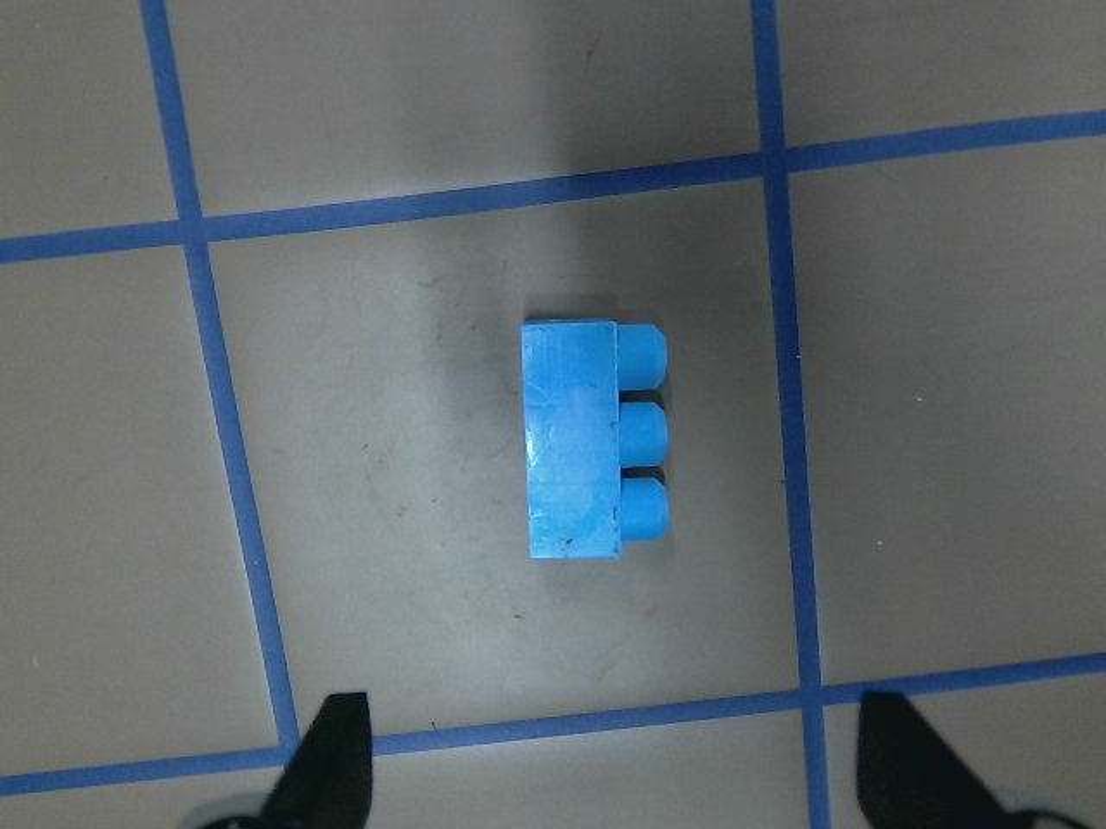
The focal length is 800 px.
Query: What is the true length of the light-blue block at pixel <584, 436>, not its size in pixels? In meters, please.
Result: roughly 0.094 m
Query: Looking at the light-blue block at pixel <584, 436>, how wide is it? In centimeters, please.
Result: roughly 5.6 cm
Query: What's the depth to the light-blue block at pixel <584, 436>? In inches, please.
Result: roughly 12.4 in
